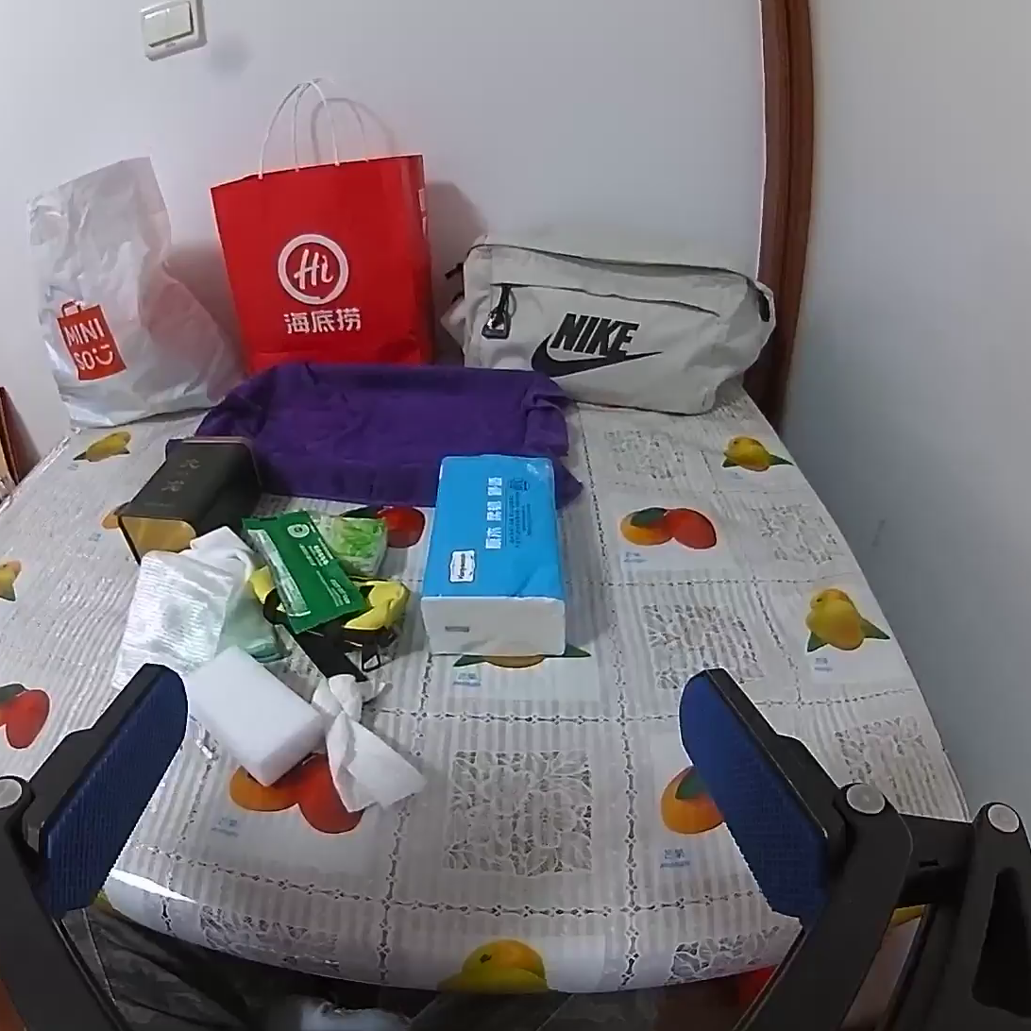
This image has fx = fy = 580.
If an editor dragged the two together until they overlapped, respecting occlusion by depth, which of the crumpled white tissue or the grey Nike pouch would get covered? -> The grey Nike pouch.
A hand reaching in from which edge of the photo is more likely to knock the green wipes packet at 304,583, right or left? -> Left.
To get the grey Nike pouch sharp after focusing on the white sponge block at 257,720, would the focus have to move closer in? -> No.
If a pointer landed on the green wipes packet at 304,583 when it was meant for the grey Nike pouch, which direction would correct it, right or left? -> Right.
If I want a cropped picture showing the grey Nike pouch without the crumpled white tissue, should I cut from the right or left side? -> Left.
